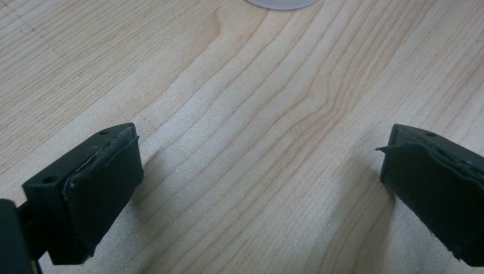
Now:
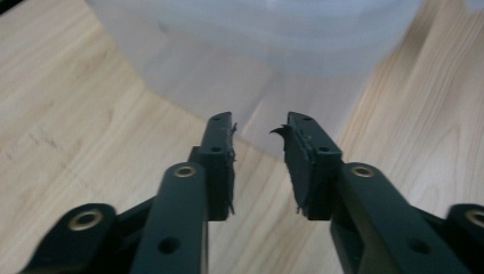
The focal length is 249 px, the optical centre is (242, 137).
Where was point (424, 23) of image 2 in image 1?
out of view
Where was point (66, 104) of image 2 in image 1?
out of view
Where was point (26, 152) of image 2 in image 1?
out of view
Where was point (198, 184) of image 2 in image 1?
on the gripper
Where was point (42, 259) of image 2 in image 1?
on the gripper
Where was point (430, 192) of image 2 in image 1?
out of view
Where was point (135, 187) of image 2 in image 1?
[103, 41]
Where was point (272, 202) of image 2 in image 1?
[289, 82]
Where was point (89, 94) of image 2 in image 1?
out of view
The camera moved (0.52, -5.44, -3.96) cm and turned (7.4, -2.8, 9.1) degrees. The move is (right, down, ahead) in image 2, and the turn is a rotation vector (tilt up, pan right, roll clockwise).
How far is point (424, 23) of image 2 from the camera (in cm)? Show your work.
In image 1: out of view, so can't triangulate
Estimated depth: about 21.5 cm
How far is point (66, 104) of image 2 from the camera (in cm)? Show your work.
In image 1: out of view, so can't triangulate
Estimated depth: about 21.5 cm
